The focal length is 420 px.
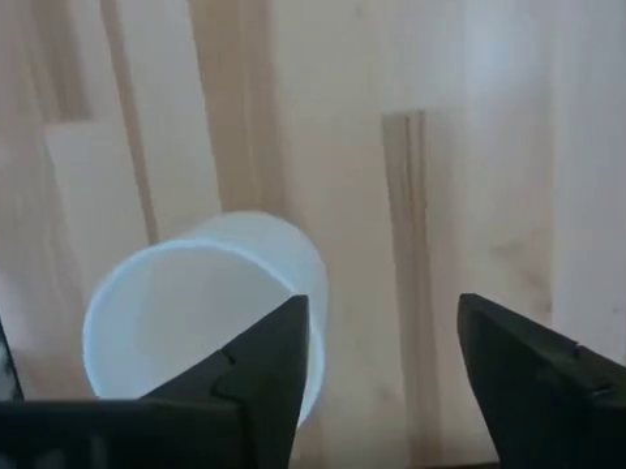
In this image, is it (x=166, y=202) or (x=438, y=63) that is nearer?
(x=438, y=63)

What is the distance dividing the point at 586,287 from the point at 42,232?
31.2cm

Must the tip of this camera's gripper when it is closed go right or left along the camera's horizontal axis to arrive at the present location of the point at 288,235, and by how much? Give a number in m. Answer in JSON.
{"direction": "left", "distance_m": 0.031}

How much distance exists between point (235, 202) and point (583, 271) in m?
0.20

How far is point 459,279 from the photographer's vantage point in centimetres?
23.5

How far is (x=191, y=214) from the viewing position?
9.46 inches

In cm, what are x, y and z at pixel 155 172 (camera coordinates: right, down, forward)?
(-8.5, -3.4, 23.8)

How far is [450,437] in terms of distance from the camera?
255mm

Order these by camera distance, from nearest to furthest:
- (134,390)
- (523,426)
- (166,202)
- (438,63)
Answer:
(523,426) < (134,390) < (438,63) < (166,202)

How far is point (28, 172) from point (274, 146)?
5.45 inches

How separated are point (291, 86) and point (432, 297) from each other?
0.458 feet

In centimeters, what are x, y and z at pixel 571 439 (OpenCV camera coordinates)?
(3.8, 3.1, 5.9)

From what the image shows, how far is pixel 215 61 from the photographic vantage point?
223 millimetres

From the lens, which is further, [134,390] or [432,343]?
[432,343]

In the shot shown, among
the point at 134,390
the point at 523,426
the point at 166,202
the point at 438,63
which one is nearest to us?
the point at 523,426

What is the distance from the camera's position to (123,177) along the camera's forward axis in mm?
240

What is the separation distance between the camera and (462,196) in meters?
0.23

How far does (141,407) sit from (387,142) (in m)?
0.20

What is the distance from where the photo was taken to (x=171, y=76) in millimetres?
227

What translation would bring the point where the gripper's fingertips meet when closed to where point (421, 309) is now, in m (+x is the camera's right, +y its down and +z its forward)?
(0.045, 0.024, 0.132)

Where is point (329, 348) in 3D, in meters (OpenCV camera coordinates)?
(0.010, 0.068, 0.250)

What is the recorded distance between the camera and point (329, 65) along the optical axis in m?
0.22

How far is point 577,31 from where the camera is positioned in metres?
0.20

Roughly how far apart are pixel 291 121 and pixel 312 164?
0.082 feet

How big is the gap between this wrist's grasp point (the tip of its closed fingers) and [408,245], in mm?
131

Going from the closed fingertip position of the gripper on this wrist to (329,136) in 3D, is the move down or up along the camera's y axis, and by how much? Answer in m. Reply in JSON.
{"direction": "up", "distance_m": 0.071}

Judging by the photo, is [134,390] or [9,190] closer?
[134,390]
